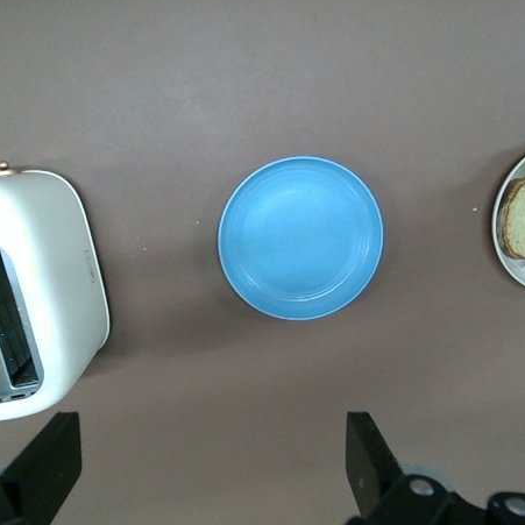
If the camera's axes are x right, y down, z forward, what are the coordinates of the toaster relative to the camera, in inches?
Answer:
(-7.8, -0.8, 15.1)
